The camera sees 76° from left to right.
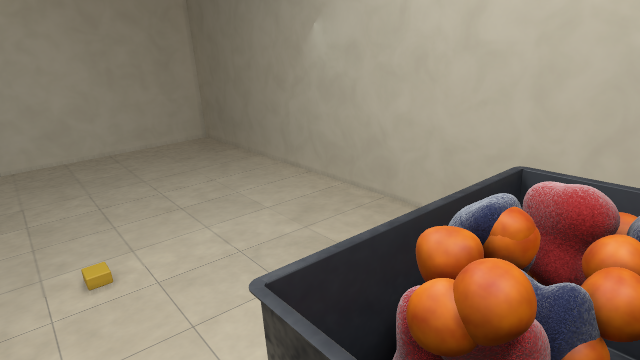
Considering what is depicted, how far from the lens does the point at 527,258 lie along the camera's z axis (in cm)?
81.4

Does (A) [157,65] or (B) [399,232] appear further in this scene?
(A) [157,65]

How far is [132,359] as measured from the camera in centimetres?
202.8

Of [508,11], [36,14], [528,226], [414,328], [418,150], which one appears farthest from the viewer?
[36,14]

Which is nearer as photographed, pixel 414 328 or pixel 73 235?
pixel 414 328

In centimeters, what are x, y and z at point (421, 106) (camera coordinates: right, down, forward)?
(82.3, -59.6, 333.9)

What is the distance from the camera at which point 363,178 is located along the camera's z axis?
13.510ft

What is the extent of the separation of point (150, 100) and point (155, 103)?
0.09m

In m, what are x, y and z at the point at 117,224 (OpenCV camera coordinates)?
(-1.802, 0.396, 3.661)

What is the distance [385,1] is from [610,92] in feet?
5.94

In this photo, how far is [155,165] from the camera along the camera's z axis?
550.7cm

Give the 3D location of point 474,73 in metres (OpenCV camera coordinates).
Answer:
(1.091, -0.752, 2.905)

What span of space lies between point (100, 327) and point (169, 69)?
5.06 metres

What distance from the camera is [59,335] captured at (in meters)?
2.24

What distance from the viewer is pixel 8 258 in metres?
3.16

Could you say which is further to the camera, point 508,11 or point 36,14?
point 36,14

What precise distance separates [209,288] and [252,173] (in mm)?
2423

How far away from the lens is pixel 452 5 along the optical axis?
2.91 m

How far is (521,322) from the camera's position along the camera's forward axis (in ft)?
1.89

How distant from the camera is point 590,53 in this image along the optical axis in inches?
91.42

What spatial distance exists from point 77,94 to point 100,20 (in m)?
1.09

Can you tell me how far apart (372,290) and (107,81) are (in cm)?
614.8

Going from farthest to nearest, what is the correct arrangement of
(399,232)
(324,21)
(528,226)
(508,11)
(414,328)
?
1. (324,21)
2. (508,11)
3. (399,232)
4. (528,226)
5. (414,328)
